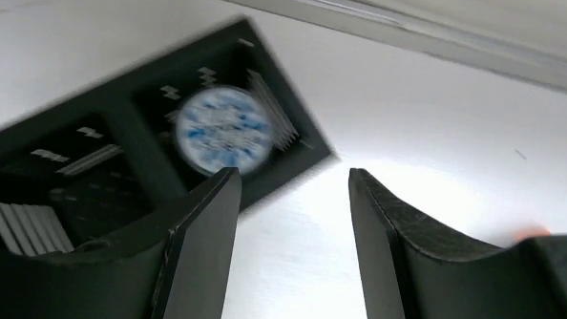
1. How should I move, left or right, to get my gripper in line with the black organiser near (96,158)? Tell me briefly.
The black organiser near (96,158) is positioned to the gripper's left.
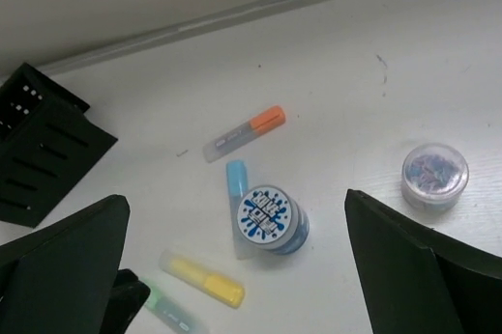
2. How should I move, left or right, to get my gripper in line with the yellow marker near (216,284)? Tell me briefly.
The yellow marker near (216,284) is positioned to the gripper's left.
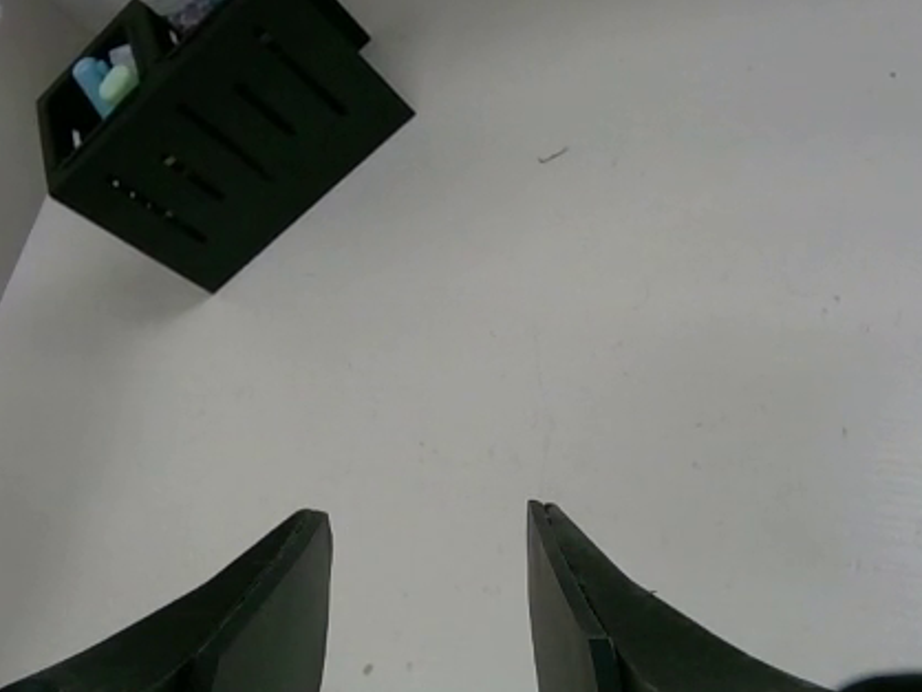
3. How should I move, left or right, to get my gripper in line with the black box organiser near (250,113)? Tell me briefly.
The black box organiser near (250,113) is positioned to the gripper's left.
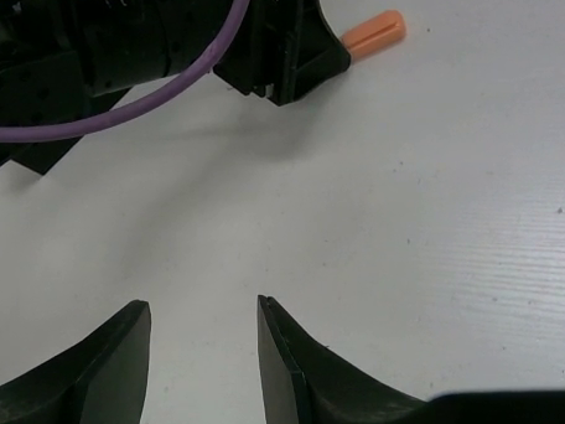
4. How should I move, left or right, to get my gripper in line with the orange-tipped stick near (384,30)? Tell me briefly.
The orange-tipped stick near (384,30) is positioned to the gripper's right.
